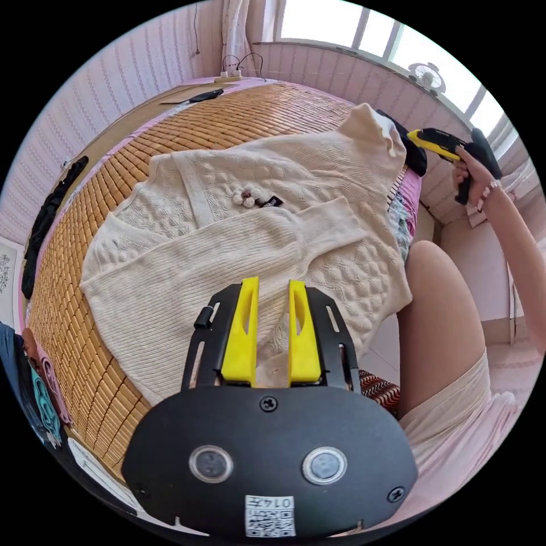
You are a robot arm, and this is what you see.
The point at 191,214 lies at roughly 23.2 cm from the camera.
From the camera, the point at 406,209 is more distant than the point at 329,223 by 6.1 cm.
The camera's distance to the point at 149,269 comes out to 19.1 cm.
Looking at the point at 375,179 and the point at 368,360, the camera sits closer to the point at 375,179.
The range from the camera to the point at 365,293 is 22.3 cm.
